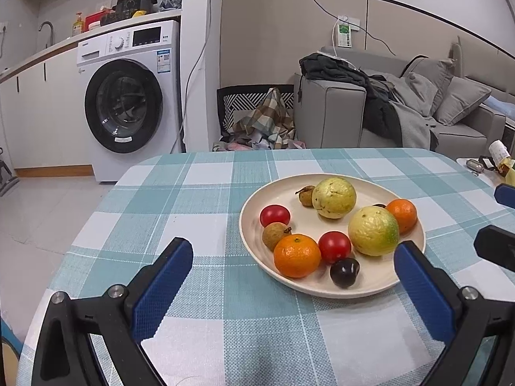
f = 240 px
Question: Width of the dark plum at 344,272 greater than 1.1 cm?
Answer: yep

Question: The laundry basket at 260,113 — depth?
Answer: I'd estimate 151.0 cm.

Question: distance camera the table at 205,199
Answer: Around 30.8 cm.

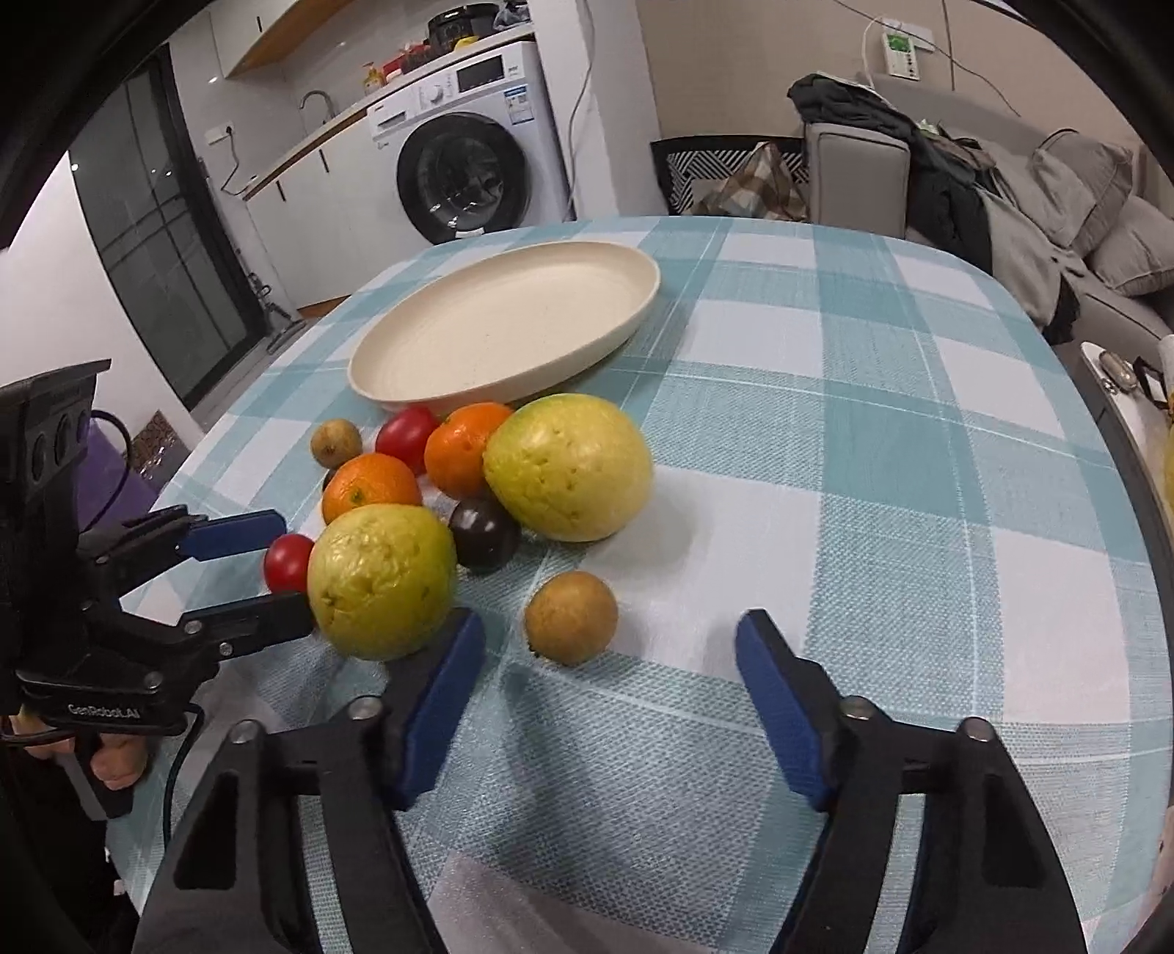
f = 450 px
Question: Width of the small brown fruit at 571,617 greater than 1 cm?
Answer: yep

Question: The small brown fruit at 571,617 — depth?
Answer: I'd estimate 11.5 cm.

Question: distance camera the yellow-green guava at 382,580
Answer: Around 11.0 cm.

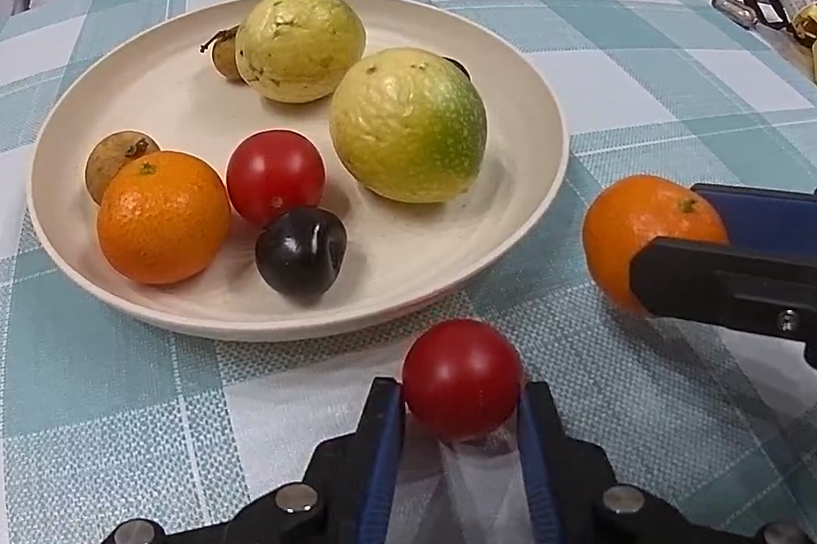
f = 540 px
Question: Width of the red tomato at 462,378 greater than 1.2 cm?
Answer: yep

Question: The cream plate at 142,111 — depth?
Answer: I'd estimate 19.4 cm.

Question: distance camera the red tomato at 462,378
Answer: Around 11.2 cm.

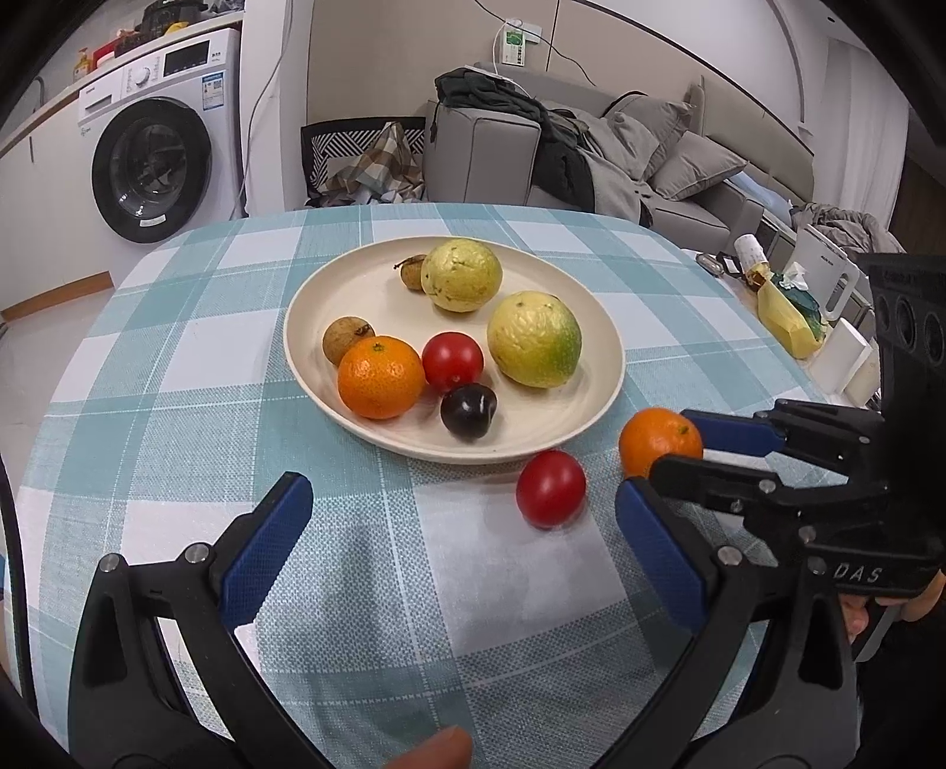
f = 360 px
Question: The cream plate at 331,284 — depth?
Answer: I'd estimate 22.5 cm.

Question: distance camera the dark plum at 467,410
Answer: Around 15.7 cm.

